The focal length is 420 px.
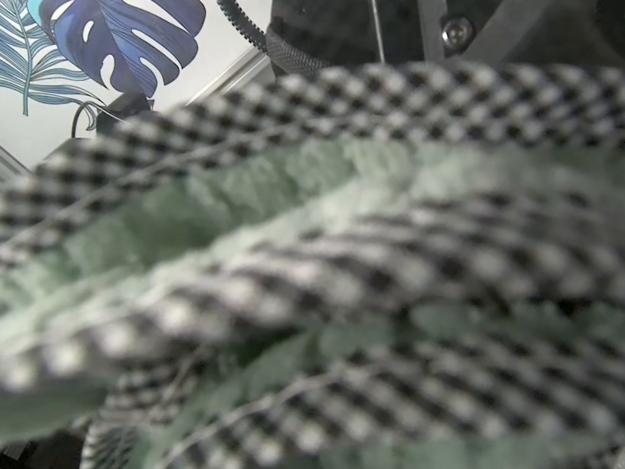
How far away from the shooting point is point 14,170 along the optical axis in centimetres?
67.7

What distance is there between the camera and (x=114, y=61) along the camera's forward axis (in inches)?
23.86

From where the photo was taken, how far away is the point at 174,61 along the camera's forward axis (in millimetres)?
603

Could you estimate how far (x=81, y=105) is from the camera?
2.098 ft

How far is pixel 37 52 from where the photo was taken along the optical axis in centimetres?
60.2

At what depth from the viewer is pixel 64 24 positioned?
0.582 m

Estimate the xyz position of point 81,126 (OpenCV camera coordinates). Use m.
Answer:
(-0.346, -0.155, 0.657)

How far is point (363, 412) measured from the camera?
0.183ft

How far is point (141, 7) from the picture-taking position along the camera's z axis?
56.7 centimetres

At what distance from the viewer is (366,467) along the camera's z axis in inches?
2.78
